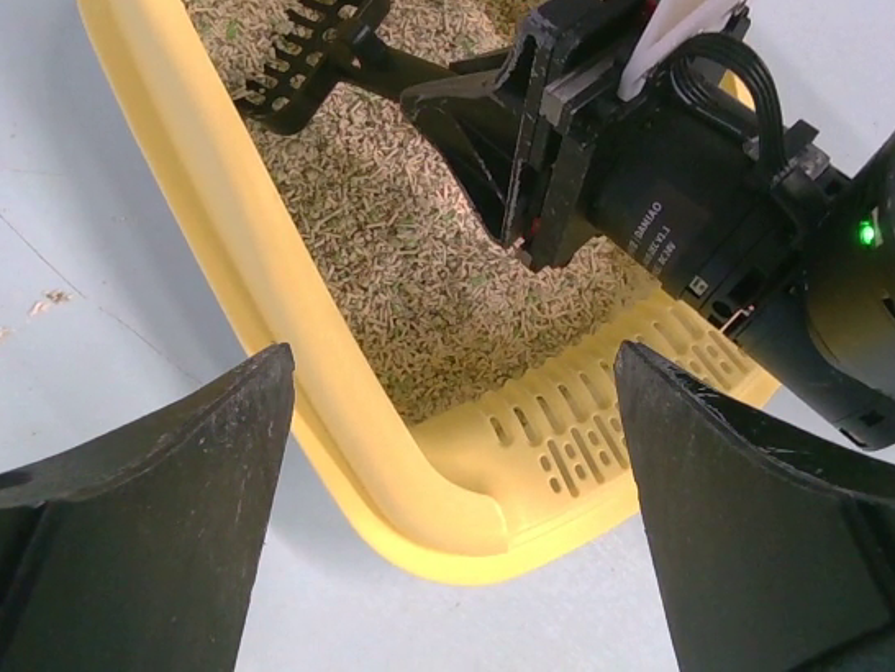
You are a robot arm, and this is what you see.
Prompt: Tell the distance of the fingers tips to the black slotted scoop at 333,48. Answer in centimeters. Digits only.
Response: 20.0

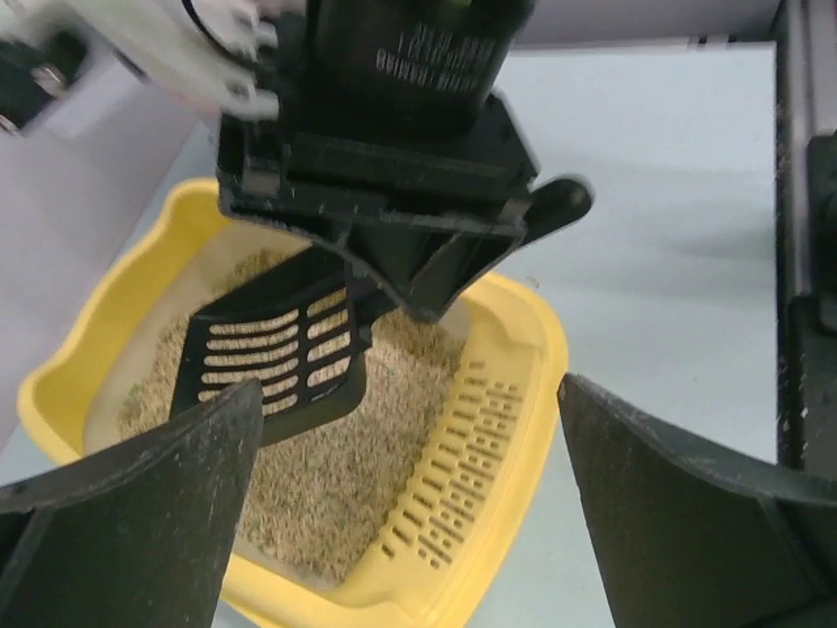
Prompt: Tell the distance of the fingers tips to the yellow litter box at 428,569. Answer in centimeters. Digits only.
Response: 19.2

